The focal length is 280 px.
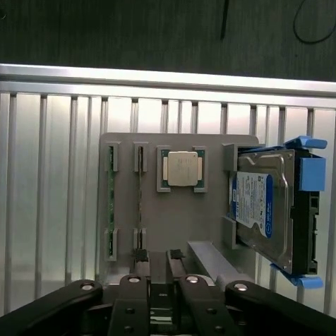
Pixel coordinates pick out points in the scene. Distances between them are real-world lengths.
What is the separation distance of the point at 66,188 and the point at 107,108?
119 millimetres

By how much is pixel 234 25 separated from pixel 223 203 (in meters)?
1.154

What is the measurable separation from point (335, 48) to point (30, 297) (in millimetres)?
1552

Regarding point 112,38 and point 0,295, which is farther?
point 112,38

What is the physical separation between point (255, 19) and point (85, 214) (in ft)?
4.219

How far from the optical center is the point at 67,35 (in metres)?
1.174

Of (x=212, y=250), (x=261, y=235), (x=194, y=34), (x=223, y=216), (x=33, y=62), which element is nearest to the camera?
(x=261, y=235)

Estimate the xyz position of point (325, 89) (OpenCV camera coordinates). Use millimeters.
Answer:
(215, -108, 396)

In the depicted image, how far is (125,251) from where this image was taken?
358 mm

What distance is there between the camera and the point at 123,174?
0.357 m

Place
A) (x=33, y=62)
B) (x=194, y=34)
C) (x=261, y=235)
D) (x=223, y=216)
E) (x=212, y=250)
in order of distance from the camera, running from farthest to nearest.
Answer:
(x=194, y=34)
(x=33, y=62)
(x=223, y=216)
(x=212, y=250)
(x=261, y=235)

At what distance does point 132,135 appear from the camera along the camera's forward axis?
0.359 meters

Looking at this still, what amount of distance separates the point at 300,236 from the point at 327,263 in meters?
0.221

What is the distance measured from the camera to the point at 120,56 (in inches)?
47.28

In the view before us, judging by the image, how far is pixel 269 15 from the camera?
1297 mm

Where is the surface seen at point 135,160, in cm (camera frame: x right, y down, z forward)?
(-4.0, -0.9, 33.7)

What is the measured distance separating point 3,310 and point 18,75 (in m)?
0.310

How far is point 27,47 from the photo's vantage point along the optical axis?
1.154 m

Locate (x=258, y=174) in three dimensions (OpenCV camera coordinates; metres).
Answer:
(0.089, 0.006, 0.285)

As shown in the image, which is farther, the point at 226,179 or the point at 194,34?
the point at 194,34

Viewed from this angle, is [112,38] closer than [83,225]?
No

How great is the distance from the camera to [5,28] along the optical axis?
114.3 centimetres

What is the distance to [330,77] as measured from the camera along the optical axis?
4.371 feet
